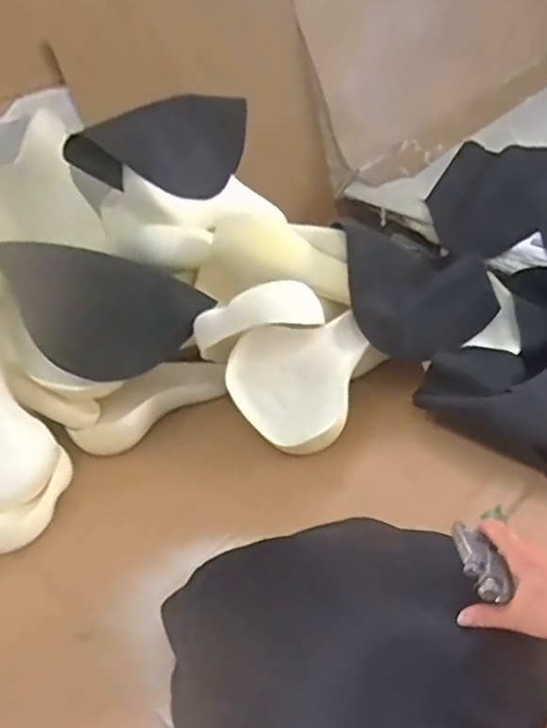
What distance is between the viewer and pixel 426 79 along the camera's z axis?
148.3 centimetres

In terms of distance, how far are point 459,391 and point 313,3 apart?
86.4cm

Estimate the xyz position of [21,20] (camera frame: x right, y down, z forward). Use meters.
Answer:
(-0.340, -0.463, 1.149)

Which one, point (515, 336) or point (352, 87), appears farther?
point (352, 87)

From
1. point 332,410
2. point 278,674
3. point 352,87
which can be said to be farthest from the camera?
point 352,87

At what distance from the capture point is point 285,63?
128.2 cm

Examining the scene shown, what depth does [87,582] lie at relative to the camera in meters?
0.807

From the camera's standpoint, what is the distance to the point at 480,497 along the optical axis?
768 millimetres

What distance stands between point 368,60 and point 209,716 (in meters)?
1.306

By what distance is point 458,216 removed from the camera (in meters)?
1.166

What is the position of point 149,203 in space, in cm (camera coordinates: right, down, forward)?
(-15.7, -20.0, 100.3)

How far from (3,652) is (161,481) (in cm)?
28.6

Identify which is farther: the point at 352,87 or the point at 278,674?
the point at 352,87

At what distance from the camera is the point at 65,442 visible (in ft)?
3.236

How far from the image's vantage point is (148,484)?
90.6 centimetres

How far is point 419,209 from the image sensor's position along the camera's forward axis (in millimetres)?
1195

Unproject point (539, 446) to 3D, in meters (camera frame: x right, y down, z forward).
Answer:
(0.347, 0.109, 0.755)

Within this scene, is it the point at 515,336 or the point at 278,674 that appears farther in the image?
the point at 515,336

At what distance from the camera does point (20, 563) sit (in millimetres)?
864

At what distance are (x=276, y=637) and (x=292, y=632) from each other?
0.052 feet

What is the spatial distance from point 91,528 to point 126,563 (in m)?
0.090

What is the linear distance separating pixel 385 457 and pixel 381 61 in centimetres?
93.9

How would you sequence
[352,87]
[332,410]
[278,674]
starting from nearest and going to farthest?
1. [278,674]
2. [332,410]
3. [352,87]
